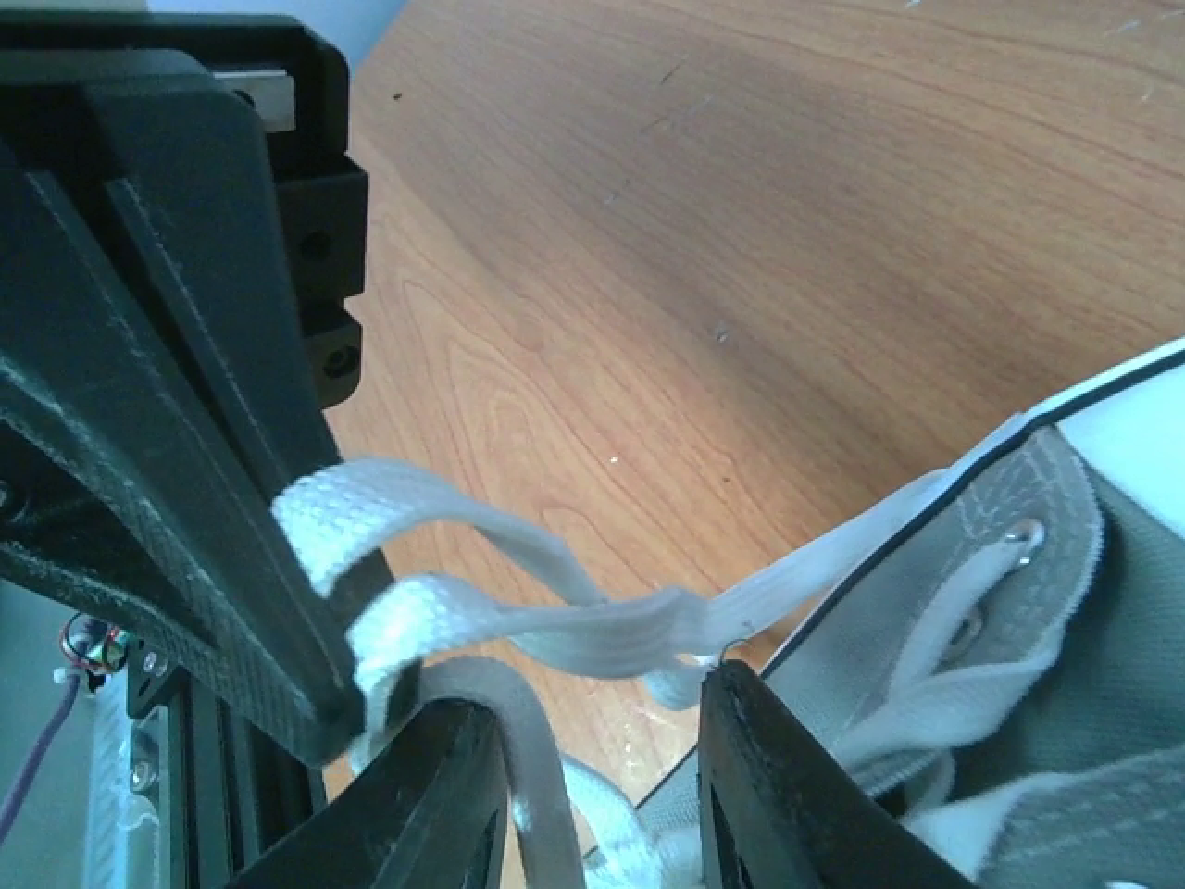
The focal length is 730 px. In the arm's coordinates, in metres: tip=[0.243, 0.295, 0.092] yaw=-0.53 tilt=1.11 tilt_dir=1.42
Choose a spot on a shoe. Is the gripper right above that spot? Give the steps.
Shoe: pixel (985, 665)
Where the gripper would land: (601, 700)
Gap right in the picture ~ 0.042 m
Gap up in the picture ~ 0.005 m
Picture right, in the arm's axes = (cos(yaw), sin(yaw)) = (cos(-0.53), sin(-0.53)) = (0.863, -0.506)
Picture up, in the arm's axes = (-sin(yaw), cos(yaw)) = (0.506, 0.863)
Move = gap right * picture right + gap up * picture up = 0.042 * (0.863, -0.506) + 0.005 * (0.506, 0.863) = (0.039, -0.017) m
Goal = tip + move = (0.243, 0.295) + (0.039, -0.017) = (0.282, 0.278) m
Length of the move = sqrt(0.039**2 + (-0.017)**2) = 0.043 m
Lined up (within 0.02 m)? 0.043 >= 0.02, so no
